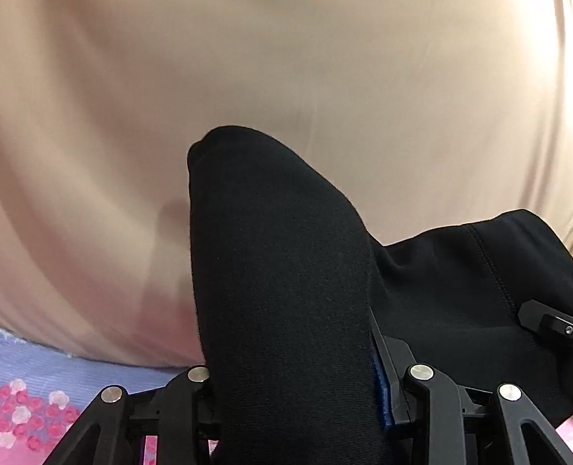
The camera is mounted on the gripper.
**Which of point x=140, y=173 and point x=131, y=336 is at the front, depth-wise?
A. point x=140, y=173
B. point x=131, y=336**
A. point x=140, y=173

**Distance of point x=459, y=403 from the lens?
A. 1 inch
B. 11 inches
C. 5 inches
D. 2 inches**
D. 2 inches

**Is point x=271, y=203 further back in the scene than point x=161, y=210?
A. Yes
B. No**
B. No

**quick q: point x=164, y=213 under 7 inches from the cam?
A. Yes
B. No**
B. No

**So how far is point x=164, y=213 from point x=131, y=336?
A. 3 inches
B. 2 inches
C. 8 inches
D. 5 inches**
C. 8 inches

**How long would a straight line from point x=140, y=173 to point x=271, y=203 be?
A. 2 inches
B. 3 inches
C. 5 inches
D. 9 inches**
D. 9 inches

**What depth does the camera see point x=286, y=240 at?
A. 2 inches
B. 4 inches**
B. 4 inches

